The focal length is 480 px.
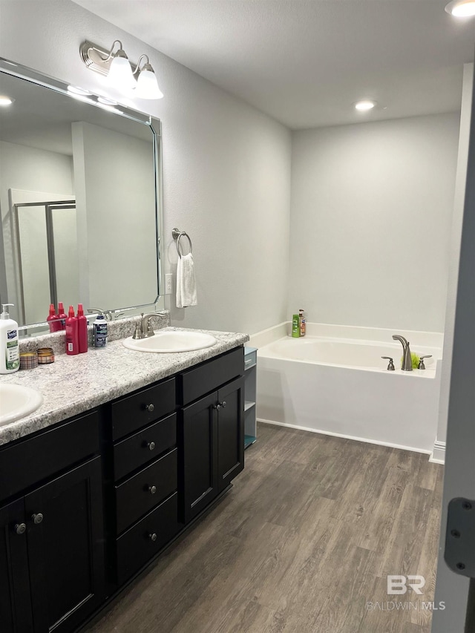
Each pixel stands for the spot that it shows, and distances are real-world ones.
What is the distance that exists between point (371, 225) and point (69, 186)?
2.69 m

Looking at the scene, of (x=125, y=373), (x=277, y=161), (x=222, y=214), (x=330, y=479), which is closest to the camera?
(x=125, y=373)

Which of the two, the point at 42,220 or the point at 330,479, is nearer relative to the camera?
the point at 42,220

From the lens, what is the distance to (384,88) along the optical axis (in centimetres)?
308

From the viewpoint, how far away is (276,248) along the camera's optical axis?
13.5 feet

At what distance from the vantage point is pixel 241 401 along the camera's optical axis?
2.51 m

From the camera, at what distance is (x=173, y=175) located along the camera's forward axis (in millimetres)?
2717

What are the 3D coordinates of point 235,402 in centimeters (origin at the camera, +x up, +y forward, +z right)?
(-44, 245, -1)

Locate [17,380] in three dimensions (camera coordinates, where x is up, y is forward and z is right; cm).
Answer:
(-23, 168, -78)

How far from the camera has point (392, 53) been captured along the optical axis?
2533mm

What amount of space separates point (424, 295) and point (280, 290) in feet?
3.99

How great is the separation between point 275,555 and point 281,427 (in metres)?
1.50

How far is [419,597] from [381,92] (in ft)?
9.53

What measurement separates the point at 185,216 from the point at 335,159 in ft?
6.10

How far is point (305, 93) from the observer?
3201 millimetres

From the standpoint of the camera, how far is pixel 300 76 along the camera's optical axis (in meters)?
2.87

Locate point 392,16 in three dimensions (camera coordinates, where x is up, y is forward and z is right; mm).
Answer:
(1342, 2127, 693)

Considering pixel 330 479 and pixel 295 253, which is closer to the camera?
pixel 330 479

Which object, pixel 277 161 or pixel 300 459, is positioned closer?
pixel 300 459

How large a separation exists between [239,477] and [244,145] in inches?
89.6

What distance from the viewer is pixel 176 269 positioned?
2.81 metres

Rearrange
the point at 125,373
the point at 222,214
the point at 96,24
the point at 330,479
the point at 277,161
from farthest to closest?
the point at 277,161, the point at 222,214, the point at 330,479, the point at 96,24, the point at 125,373

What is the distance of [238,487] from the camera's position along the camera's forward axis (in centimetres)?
264
